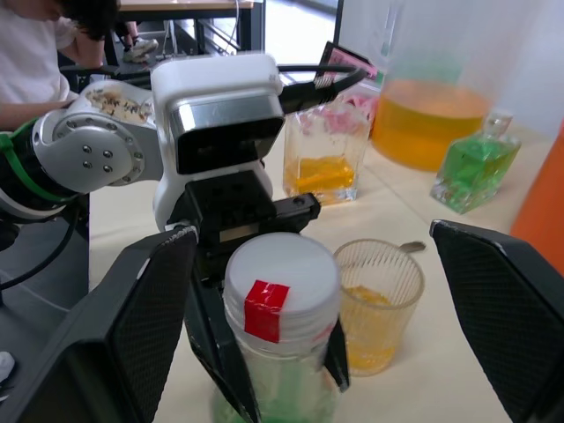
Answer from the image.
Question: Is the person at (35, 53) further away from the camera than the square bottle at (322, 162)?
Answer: Yes

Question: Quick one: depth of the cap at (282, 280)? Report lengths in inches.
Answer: ~4.1 inches

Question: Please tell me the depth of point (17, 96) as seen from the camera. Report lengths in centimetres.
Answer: ~87.7 centimetres

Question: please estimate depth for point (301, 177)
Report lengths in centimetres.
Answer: ~43.5 centimetres

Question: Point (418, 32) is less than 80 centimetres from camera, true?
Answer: Yes

